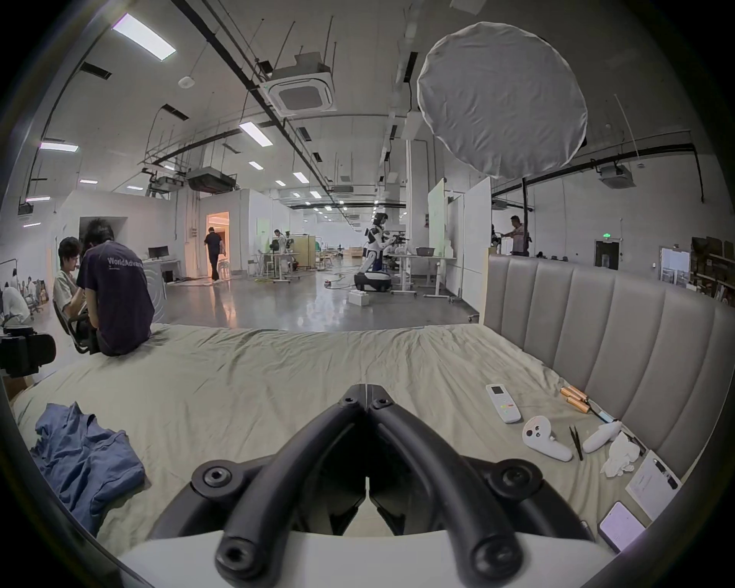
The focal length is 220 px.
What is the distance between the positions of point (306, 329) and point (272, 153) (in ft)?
21.66

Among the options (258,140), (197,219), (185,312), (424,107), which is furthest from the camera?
(197,219)

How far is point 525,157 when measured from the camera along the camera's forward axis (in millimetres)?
734

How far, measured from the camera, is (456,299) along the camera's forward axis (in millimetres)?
3469

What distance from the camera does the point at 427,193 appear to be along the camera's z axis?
546.3 centimetres

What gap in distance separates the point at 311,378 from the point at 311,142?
7725mm

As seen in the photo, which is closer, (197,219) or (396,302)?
(396,302)

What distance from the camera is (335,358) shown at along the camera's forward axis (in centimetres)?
70.9

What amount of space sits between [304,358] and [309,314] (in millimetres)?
2294

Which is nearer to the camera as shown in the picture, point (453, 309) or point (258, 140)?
point (453, 309)

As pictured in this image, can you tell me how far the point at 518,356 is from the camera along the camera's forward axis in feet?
2.07

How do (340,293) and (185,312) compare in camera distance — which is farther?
(340,293)

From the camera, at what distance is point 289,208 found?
7.03 meters

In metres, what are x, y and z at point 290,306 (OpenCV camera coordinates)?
(-1.215, 0.194, 3.281)

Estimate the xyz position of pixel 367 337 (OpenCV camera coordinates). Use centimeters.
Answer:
(-0.1, 17.7, 89.4)

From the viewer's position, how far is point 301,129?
537.0cm

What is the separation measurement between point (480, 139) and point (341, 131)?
6.55 m

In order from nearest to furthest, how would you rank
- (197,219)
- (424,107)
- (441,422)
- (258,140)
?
(441,422), (424,107), (258,140), (197,219)

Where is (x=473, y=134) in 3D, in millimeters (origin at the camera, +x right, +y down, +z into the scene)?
(525, -792, 804)

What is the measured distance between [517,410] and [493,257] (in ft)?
2.32

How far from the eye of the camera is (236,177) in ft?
19.35

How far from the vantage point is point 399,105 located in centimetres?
369.3

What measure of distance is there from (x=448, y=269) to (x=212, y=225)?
756.6cm
